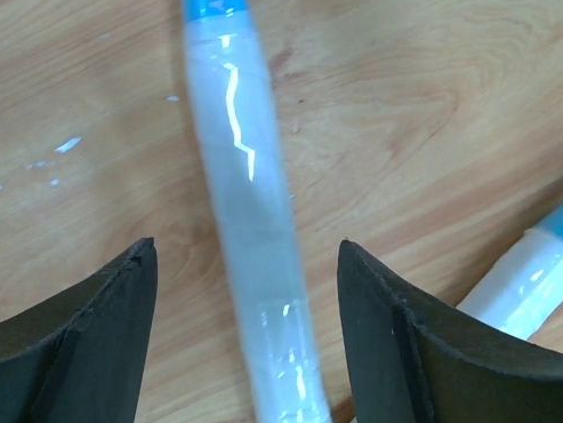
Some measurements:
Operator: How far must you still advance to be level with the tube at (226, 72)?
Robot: 0.041 meters
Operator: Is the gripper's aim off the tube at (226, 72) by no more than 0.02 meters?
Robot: no
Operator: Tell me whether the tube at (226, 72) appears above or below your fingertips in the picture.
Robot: above
